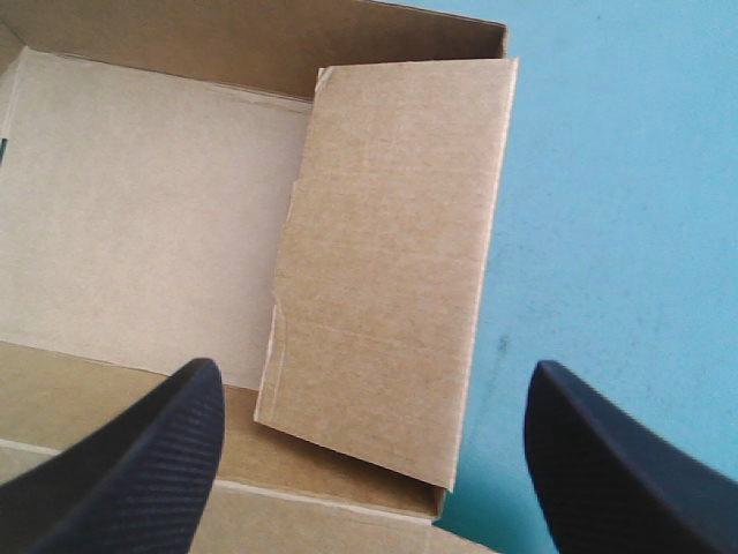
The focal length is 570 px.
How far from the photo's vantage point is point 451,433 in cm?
19.6

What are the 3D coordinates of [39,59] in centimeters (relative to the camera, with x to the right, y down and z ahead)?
(-20.0, -11.6, 35.1)

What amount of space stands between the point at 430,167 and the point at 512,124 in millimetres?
153

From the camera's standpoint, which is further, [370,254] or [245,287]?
[245,287]

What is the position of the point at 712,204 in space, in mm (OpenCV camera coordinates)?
(209, -28, 349)

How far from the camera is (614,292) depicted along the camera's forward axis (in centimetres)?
34.1

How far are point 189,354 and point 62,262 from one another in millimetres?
92

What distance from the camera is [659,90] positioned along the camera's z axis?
35.8 cm

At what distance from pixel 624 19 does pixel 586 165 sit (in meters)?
0.099

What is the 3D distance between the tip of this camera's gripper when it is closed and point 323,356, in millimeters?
104

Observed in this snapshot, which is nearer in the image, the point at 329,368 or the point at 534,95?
the point at 329,368

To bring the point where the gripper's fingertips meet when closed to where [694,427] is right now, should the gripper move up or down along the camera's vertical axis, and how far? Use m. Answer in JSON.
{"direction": "down", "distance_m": 0.070}

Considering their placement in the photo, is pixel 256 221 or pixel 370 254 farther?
pixel 256 221

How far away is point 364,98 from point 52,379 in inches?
8.00

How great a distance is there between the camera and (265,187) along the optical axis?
0.345 meters

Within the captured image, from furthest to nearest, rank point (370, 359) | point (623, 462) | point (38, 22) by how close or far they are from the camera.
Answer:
point (38, 22)
point (370, 359)
point (623, 462)

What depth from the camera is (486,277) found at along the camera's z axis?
34.2cm

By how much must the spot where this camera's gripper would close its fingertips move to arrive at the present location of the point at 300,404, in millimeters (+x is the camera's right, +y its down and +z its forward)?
(-28, 28, 102)

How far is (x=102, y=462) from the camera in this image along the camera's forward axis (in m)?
0.080

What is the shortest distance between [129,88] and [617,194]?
30.4 centimetres

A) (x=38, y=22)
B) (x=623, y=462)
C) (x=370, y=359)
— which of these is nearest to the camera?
(x=623, y=462)

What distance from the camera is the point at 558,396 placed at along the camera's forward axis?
0.339 feet

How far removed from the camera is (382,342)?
8.43 inches

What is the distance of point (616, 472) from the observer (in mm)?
83

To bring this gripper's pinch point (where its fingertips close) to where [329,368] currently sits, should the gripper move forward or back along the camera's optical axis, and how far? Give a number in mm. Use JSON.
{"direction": "forward", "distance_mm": 99}

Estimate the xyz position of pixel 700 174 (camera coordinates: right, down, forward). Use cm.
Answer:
(20.4, -4.6, 35.2)

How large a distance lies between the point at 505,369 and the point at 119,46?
291 millimetres
